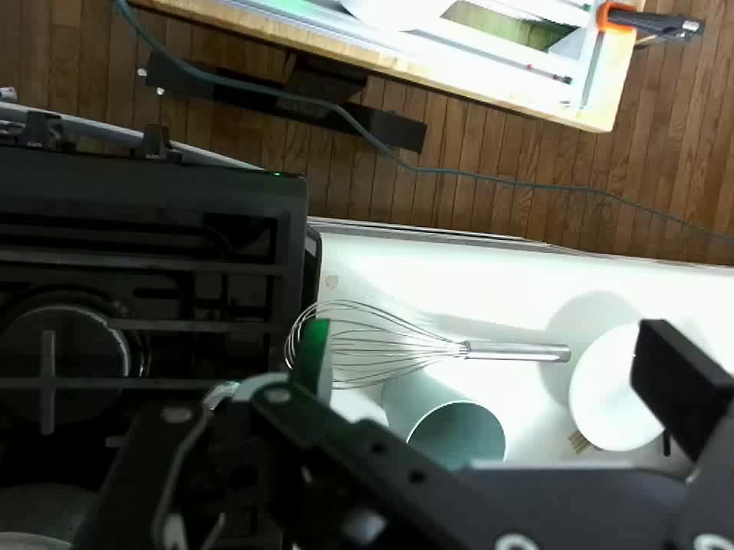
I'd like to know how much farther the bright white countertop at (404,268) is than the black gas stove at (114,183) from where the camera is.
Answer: That's about 94 mm.
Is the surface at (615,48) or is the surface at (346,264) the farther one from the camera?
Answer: The surface at (615,48) is further away.
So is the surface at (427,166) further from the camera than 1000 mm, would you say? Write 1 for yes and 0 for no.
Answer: 1
